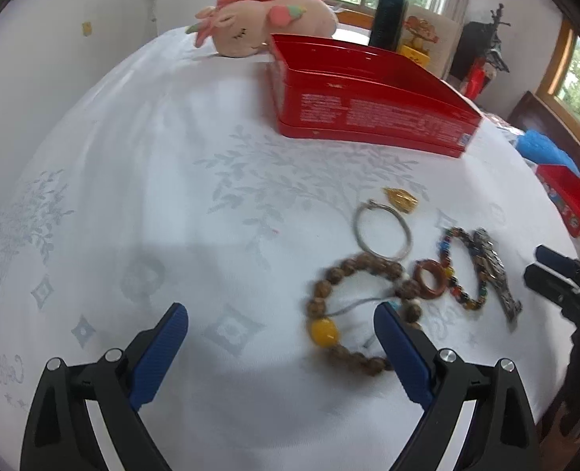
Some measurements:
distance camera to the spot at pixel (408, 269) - 153 millimeters
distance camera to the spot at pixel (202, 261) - 142 millimeters
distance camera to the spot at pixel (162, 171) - 182 millimeters
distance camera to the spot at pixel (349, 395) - 106 millimeters
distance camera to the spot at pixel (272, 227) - 160 millimeters
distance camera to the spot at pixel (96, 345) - 101 millimeters
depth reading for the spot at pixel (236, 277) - 138 millimeters
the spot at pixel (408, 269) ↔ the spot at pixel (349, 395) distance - 92 millimeters
